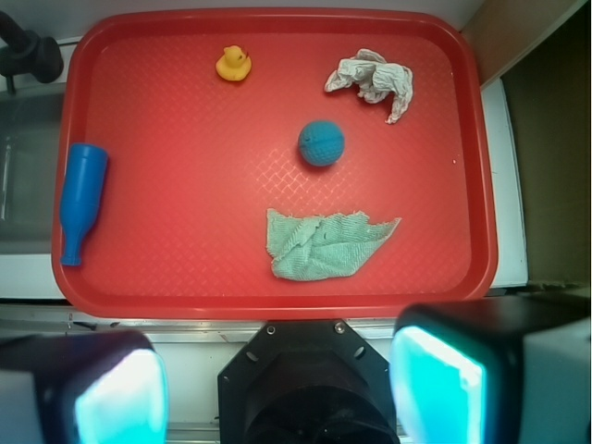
- If something struck the blue toy bottle at [81, 199] on its left as seen in the photo, would the blue toy bottle at [81, 199] move toward the middle or the edge of the frame?
- The middle.
- After turning this image 90 degrees to the right, is the blue toy bottle at [81, 199] in the top or bottom half?
- Top.
